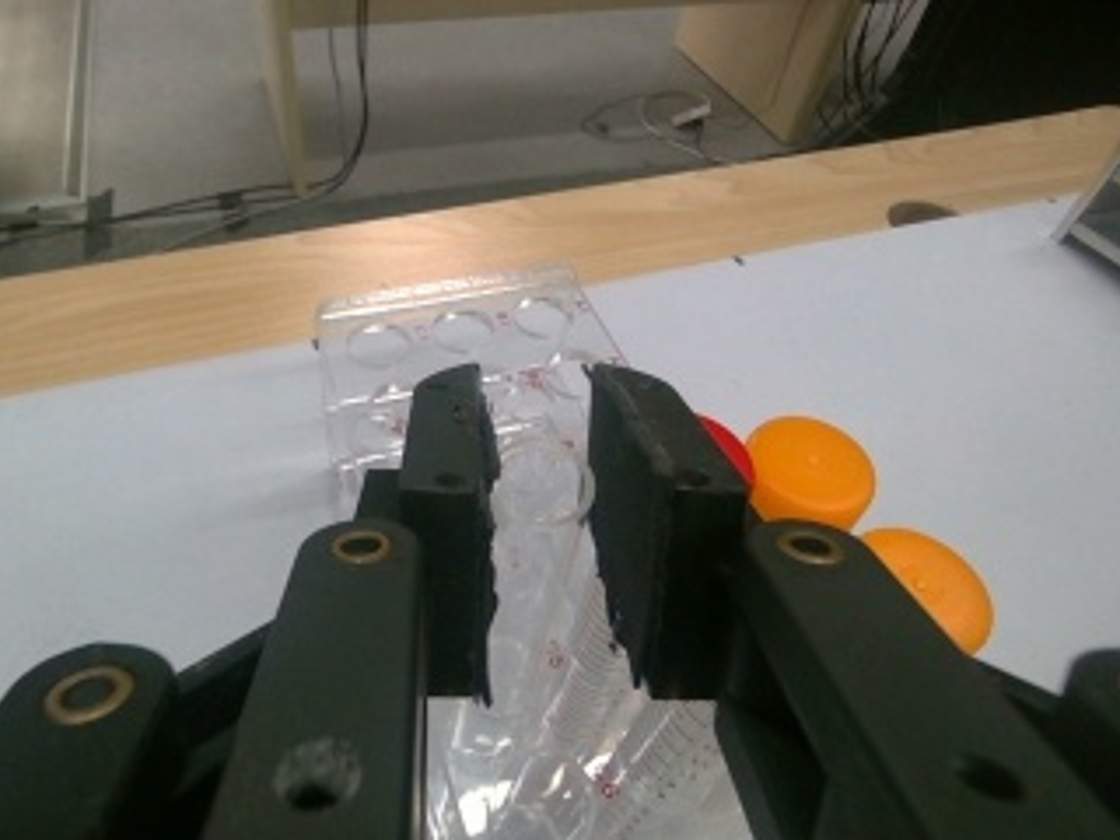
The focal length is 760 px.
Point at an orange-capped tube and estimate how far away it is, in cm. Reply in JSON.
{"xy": [810, 463], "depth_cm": 12.0}
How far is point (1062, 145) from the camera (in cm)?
48.7
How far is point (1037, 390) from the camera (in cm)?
30.9
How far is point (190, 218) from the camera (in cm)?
148.0
